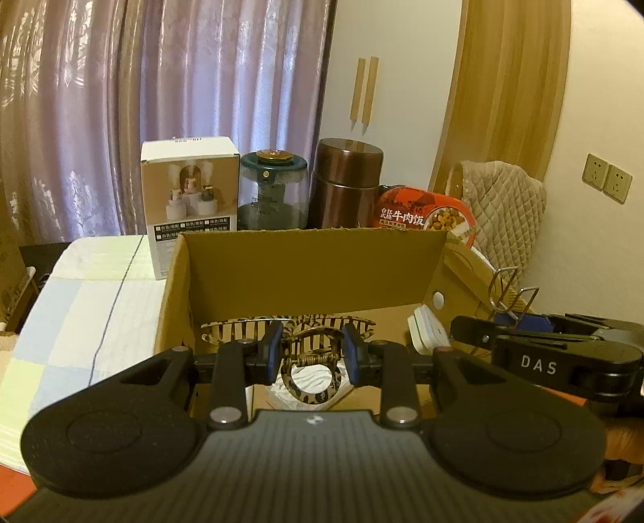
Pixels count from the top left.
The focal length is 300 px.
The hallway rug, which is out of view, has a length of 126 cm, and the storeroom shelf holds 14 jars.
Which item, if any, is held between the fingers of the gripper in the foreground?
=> The gripper in the foreground does not appear to be holding anything.
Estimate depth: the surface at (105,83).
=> Roughly 0.858 metres
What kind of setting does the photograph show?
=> It shows an indoor room with a cluttered table, curtains and a pale wall.
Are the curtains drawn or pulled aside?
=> The curtains are drawn.
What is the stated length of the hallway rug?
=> 126 cm
